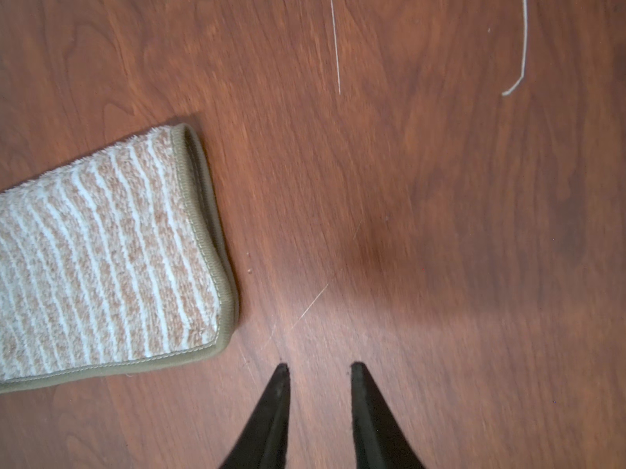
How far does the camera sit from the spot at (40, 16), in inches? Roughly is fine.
7 in
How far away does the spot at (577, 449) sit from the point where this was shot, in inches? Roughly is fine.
5 in
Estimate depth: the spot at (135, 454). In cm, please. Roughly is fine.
19 cm
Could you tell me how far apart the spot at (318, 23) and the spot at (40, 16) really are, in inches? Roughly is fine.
7 in
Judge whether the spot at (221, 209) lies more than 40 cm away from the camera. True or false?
false
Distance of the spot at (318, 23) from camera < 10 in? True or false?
true
